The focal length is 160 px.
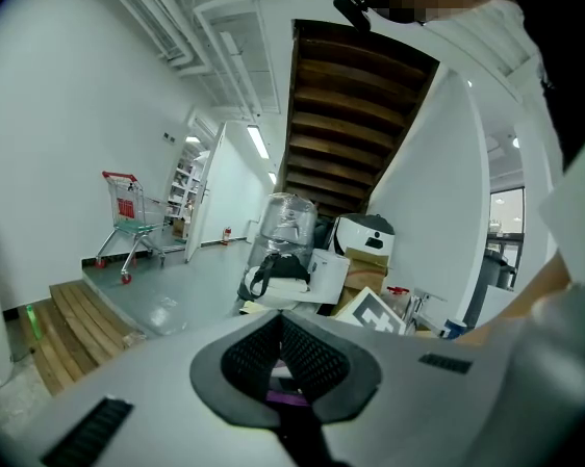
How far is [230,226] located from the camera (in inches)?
149.69

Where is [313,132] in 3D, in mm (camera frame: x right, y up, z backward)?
(260, 1162, -1634)

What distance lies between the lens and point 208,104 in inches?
69.67

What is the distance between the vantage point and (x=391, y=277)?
1375mm

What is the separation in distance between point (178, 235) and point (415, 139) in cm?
418.1

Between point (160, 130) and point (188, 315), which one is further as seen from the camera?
point (160, 130)

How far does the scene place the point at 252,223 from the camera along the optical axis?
14.798 ft

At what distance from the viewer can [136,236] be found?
3.365ft

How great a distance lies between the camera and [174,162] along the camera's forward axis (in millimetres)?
1590

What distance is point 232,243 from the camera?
12.632 ft

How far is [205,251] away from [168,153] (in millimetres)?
1735

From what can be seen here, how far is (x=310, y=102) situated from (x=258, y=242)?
150.5cm

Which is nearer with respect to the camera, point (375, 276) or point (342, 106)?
point (375, 276)

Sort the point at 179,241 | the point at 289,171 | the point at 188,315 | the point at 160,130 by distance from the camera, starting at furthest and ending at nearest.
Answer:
the point at 179,241
the point at 289,171
the point at 160,130
the point at 188,315

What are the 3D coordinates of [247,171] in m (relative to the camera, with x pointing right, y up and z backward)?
(-1.177, 1.656, -3.877)

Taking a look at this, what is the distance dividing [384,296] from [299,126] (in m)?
1.843

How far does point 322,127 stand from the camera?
1493 mm

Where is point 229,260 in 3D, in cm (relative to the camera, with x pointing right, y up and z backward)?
(-107.5, -46.8, -254.6)

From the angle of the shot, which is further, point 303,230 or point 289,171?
point 289,171

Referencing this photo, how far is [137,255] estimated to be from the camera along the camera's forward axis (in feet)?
4.459

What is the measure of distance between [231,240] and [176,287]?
112.79 inches

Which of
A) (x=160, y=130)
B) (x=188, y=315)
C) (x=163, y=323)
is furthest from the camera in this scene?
(x=160, y=130)

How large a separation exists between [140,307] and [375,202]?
288.6cm
